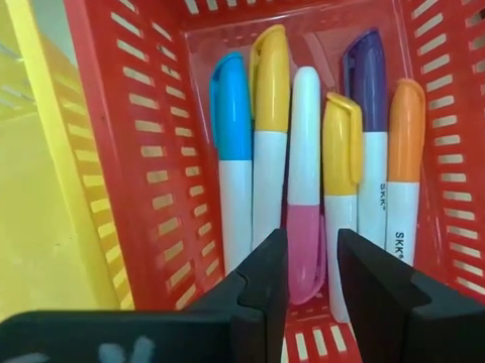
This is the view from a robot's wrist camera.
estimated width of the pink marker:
1.2 centimeters
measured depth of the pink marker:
11.9 centimeters
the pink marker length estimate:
8.5 centimeters
